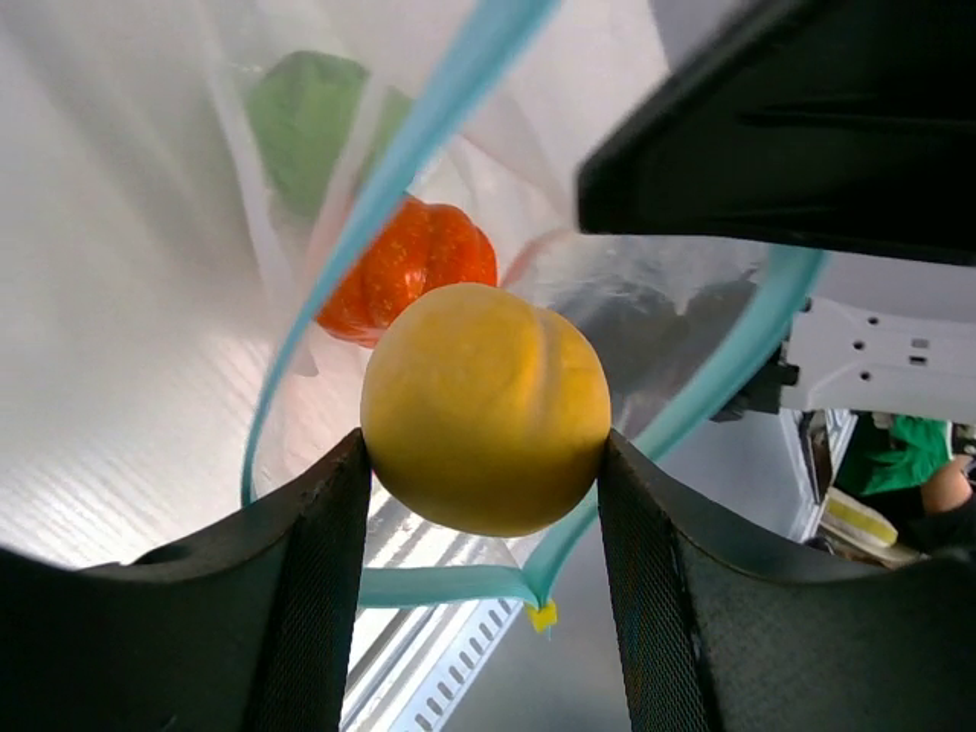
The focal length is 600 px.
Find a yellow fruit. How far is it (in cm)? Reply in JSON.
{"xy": [485, 404], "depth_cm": 12.4}
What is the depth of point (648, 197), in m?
0.119
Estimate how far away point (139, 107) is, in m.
0.248
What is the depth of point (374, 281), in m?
0.249
